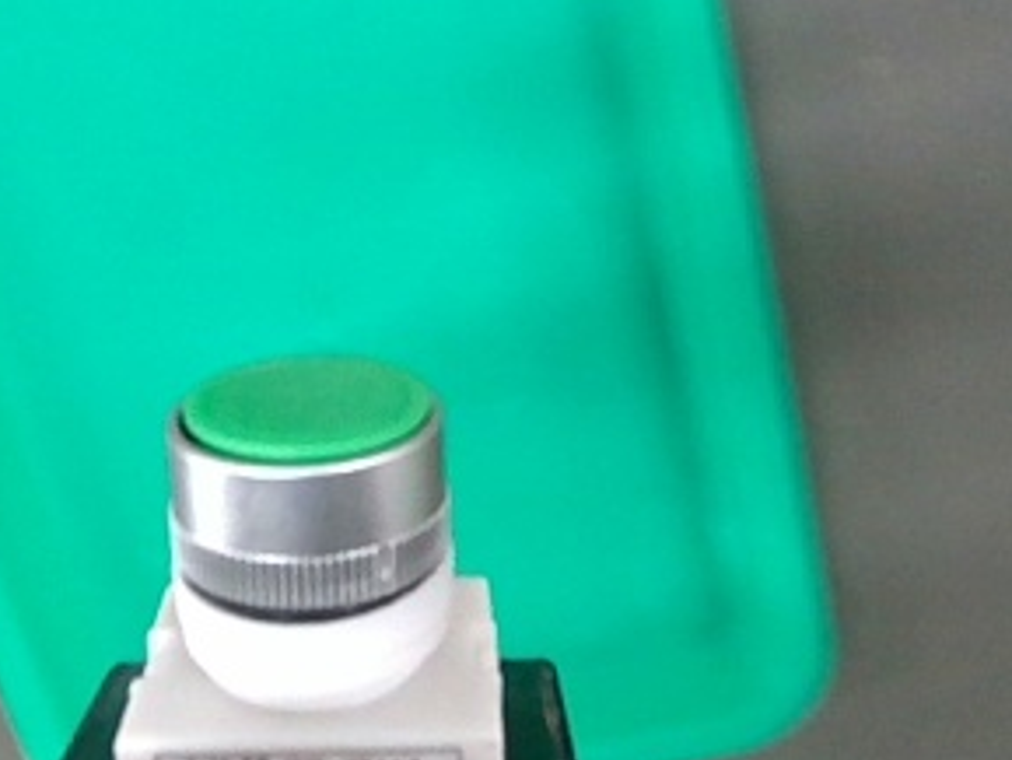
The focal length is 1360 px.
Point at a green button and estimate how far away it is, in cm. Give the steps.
Pixel: (295, 408)
Endpoints: (183, 411), (432, 411)
Span in pixels = 432 - 183 = 249 px
Real span ~ 2.6 cm
Depth = focal length * real span / span in pixels = 1360 * 2.6 / 249 = 14.2 cm
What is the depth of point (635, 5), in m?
0.38
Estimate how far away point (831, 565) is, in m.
0.45
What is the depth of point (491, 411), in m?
0.43
